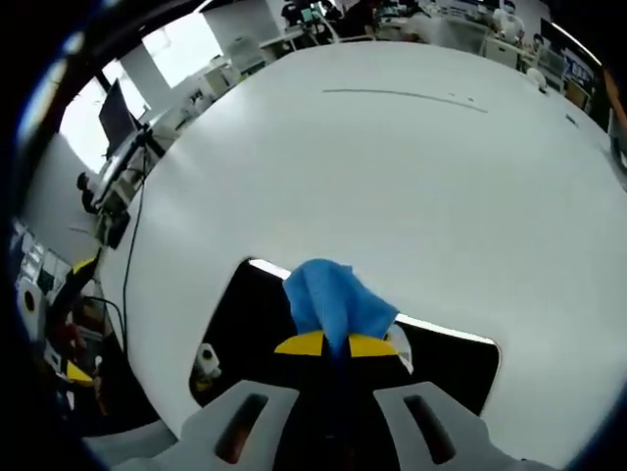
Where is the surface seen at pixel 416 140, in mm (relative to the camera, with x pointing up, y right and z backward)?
(113, 104, -201)

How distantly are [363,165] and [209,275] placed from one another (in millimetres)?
195

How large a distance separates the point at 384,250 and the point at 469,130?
0.211 meters

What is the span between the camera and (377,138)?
0.708ft

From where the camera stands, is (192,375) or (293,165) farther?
(293,165)

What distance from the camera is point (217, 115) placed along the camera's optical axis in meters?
0.428

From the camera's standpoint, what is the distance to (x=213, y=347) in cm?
14.5

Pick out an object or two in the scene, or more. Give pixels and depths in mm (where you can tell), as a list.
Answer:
- mirror (254, 328)
- blue cloth (333, 298): 112 mm

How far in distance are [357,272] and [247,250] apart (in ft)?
0.344

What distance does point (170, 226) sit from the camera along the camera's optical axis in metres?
0.247

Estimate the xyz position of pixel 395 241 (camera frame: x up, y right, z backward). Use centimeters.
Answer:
(-0.2, 5.4, -15.5)

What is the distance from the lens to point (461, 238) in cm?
14.1

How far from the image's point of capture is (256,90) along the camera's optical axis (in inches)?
17.32

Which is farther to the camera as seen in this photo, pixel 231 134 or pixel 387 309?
pixel 231 134

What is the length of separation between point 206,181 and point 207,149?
0.115 meters

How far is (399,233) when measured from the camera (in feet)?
0.517

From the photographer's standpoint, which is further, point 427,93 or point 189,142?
point 189,142

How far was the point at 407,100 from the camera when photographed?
0.249 meters
